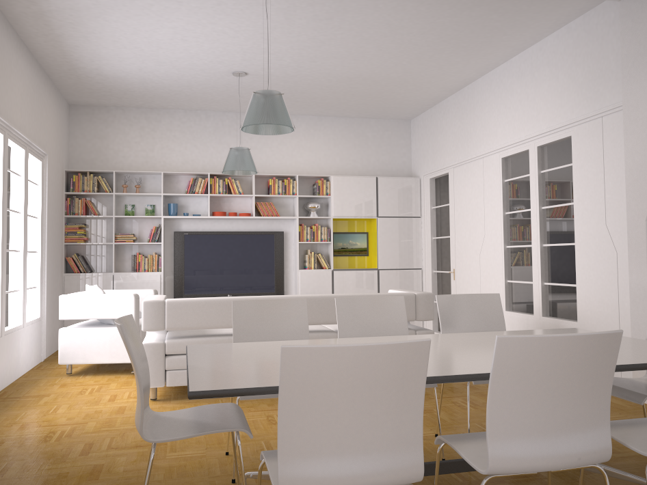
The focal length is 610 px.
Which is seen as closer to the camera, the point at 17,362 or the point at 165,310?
the point at 165,310

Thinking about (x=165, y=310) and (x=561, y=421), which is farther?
(x=165, y=310)

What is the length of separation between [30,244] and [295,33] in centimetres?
380

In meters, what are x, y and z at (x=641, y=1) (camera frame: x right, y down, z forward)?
(2.55, -1.94, 4.78)

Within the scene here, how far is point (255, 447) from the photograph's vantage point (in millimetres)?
3841

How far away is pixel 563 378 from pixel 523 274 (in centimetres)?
511

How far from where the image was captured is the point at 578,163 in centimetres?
585

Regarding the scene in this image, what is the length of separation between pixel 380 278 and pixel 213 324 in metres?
4.72

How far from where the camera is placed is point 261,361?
2.74 meters

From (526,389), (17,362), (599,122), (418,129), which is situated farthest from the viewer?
(418,129)

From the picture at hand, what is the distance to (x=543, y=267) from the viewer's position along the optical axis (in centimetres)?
651

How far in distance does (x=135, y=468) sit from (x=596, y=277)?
14.1 feet

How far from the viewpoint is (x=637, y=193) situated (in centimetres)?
486

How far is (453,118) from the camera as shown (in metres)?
8.57

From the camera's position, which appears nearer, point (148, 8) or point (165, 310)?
point (165, 310)

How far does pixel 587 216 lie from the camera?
573 centimetres

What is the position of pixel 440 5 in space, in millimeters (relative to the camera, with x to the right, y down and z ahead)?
(1082, -2185, 5525)

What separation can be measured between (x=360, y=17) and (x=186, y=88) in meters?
3.24

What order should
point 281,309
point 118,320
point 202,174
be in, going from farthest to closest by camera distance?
point 202,174 → point 281,309 → point 118,320

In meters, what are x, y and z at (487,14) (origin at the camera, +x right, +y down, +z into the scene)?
(1.58, -2.18, 5.74)

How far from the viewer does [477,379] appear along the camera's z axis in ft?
7.82

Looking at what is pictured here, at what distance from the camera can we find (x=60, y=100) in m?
8.30

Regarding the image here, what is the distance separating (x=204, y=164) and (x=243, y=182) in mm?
648
